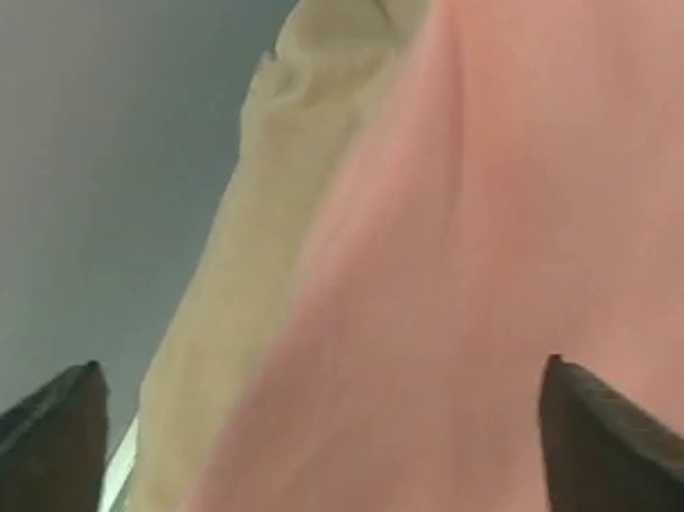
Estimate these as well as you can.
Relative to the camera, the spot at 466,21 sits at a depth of 22 cm.
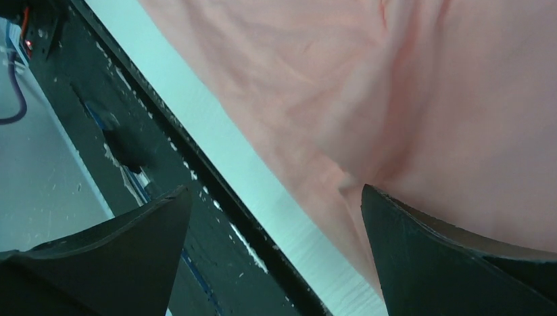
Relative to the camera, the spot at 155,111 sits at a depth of 26 cm.
